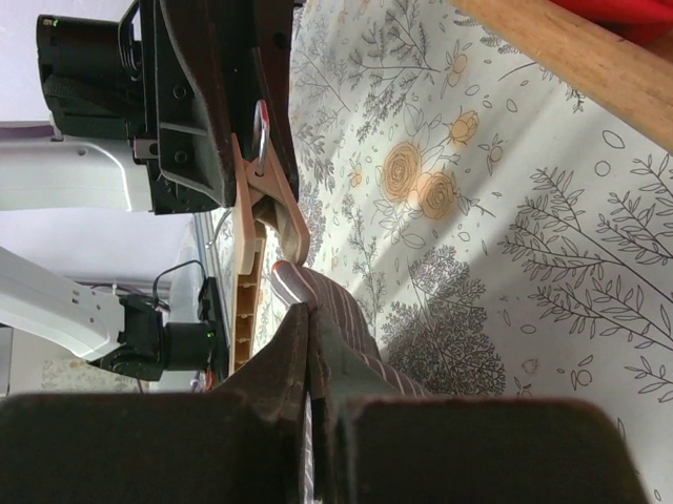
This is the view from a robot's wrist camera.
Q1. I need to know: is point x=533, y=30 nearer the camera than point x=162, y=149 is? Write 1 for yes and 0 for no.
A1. 1

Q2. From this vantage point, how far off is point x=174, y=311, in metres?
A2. In camera coordinates, point x=174, y=311 has a depth of 0.842 m.

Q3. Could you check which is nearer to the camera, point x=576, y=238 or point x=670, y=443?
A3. Between point x=576, y=238 and point x=670, y=443, the one closer to the camera is point x=670, y=443.

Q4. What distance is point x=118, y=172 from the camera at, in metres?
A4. The range from the camera to point x=118, y=172 is 0.311 m.

